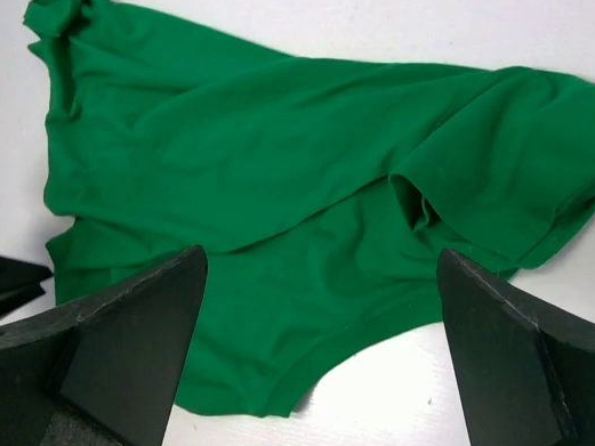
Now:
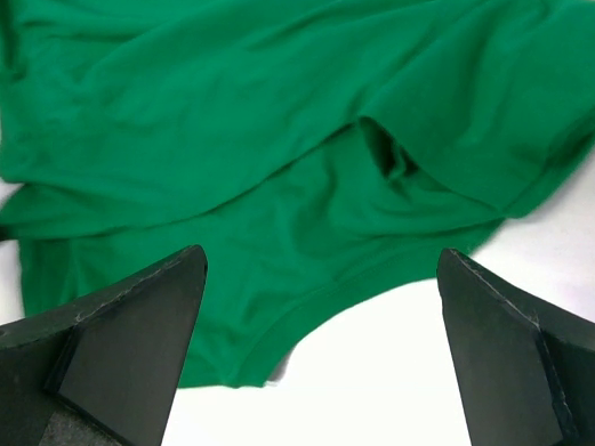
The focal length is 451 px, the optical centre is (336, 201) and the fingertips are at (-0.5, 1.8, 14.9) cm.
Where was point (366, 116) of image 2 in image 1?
[398, 174]
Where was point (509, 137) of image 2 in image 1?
[523, 197]
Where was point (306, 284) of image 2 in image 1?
[334, 321]
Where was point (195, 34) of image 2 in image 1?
[243, 92]
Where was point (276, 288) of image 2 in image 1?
[305, 323]
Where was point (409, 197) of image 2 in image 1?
[431, 246]
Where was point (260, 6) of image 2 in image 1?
[304, 71]
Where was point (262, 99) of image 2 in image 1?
[300, 152]
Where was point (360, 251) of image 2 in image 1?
[385, 293]
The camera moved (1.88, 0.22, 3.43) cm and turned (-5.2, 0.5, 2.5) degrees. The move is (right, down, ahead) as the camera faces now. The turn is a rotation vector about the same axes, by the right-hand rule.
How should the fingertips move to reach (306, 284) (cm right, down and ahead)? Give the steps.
Match in image 1: (334, 321)
Lens distortion: small
Without the rotation = (334, 321) rotated by (5.2, -0.5, -2.5) degrees = (334, 278)
Disparity in x = 334 - 306 = 28 px
Pixels from centre = 334 - 336 = -2 px
Depth = (focal length * move right - pixels from centre * move ahead) / disparity = (451 * 1.88 - (-2) * 3.43) / 28 = (847.88 - (-6.86)) / 28 = 854.74 / 28 = 30.5 cm
Right of the camera = (x - centre x) * depth / focal length = (306 - 336) * 30.5 / 451 = -2.0 cm
Down from the camera = (y - centre y) * depth / focal length = (284 - 201) * 30.5 / 451 = 5.6 cm
From the fingertips = (right, down, depth) - fingertips = (-2.0, 5.6, 30.5) - (-0.5, 1.8, 14.9) = (-1.5, 3.8, 15.6) cm
Between the fingers? no
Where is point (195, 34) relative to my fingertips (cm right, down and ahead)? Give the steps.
Match in image 1: (243, 92)
Lens distortion: small
Without the rotation = (243, 92) rotated by (5.2, -0.5, -2.5) degrees = (231, 52)
Disparity in x = 231 - 195 = 36 px
Pixels from centre = 231 - 336 = -105 px
Depth = (focal length * move right - pixels from centre * move ahead) / disparity = (451 * 1.88 - (-105) * 3.43) / 36 = (847.88 - (-360.15)) / 36 = 1208.03 / 36 = 33.6 cm
Right of the camera ~ -10.5 cm
Down from the camera ~ -12.6 cm
From the fingertips = (right, down, depth) - fingertips = (-10.5, -12.6, 33.6) - (-0.5, 1.8, 14.9) = (-10.0, -14.4, 18.7) cm
Between the fingers? no
